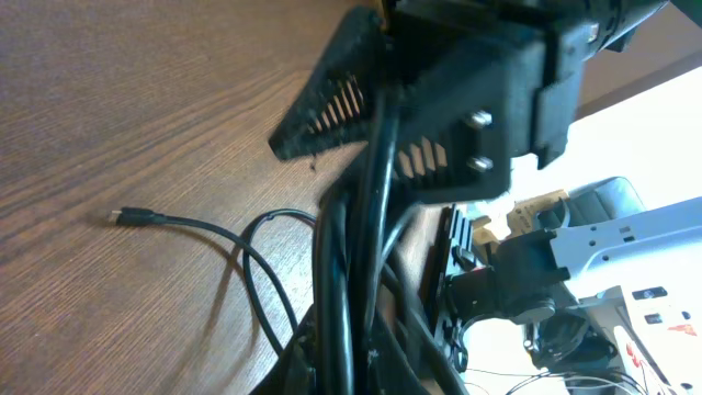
The spot at 23,33 appears at a camera distance of 24.5cm.
Seen from the camera, the spot at 482,30 lies at a depth of 12.1cm.
Along the camera's viewing axis, the spot at 516,120 is 12.7cm out.
The spot at 420,66 and the spot at 613,244 differ in depth, and the closer of them is the spot at 420,66.
In camera coordinates, the spot at 475,274 has a depth of 44.7cm.
